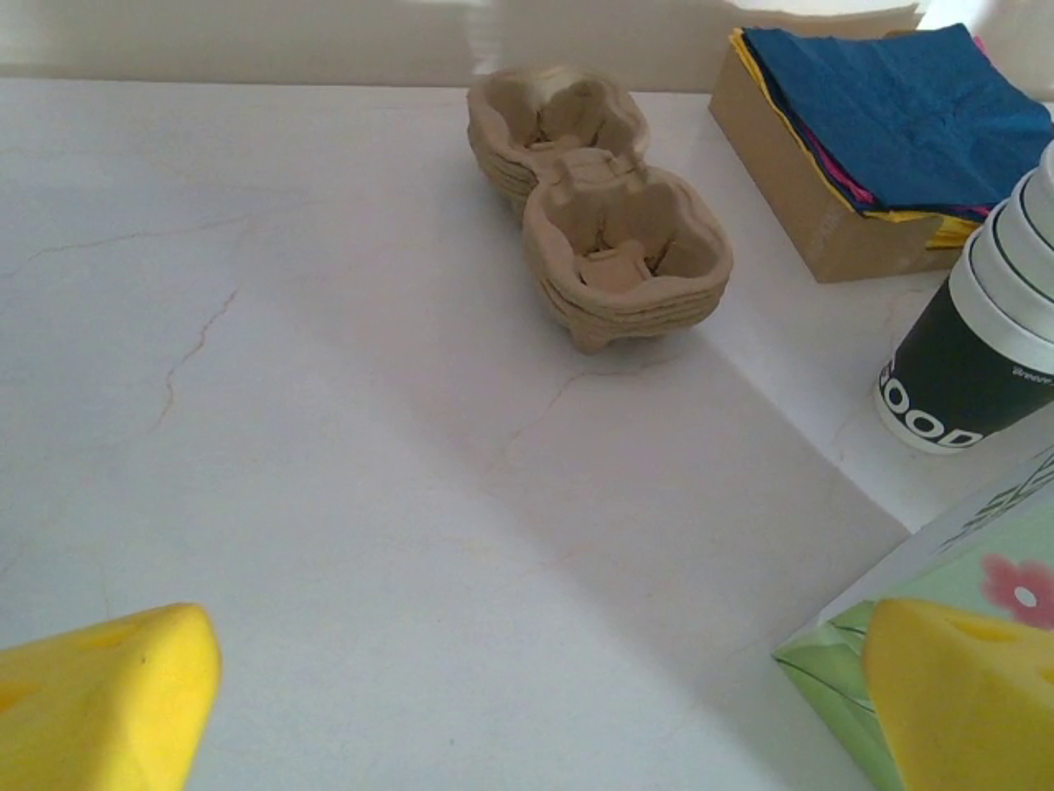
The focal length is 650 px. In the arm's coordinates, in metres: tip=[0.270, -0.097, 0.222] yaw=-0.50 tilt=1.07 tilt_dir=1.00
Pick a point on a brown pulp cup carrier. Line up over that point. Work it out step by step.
Brown pulp cup carrier: at (628, 248)
Spot straight below the gripper: (478, 777)
Gap right in the image ≈ 0.079 m
Gap up in the image ≈ 0.278 m
Image right, in the arm's axes = (cos(yaw), sin(yaw)) = (cos(-0.50), sin(-0.50)) = (0.878, -0.479)
Image up, in the arm's axes = (-sin(yaw), cos(yaw)) = (0.479, 0.878)
Move = gap right × image right + gap up × image up = 0.079 × (0.878, -0.479) + 0.278 × (0.479, 0.878) = (0.203, 0.206) m
Target = tip + move = (0.270, -0.097) + (0.203, 0.206) = (0.473, 0.109) m
Length of the move = √(0.203² + 0.206²) = 0.289 m
Lined up to begin with (within 0.02 m)? 0.289 ≥ 0.02, so no
